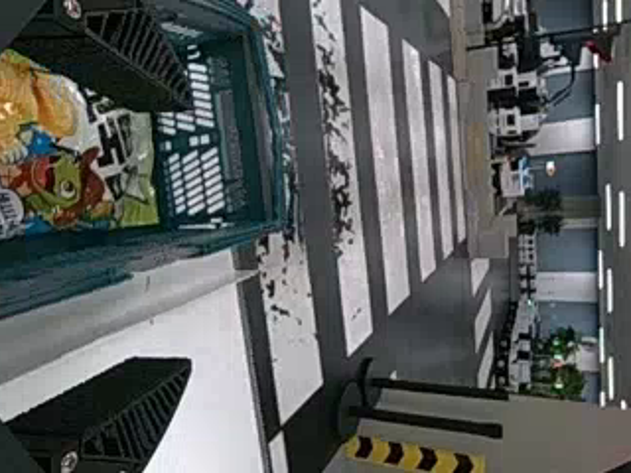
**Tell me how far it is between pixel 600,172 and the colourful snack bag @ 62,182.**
Roughly 14.60 metres in a straight line.

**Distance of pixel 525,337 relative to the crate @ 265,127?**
Close to 10.38 metres.

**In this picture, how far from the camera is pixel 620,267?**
Maybe 9.01 metres.

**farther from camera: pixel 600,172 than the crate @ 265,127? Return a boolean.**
True

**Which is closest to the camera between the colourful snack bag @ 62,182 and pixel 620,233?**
The colourful snack bag @ 62,182 is closest.

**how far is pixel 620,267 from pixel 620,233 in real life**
Looks like 0.78 metres.

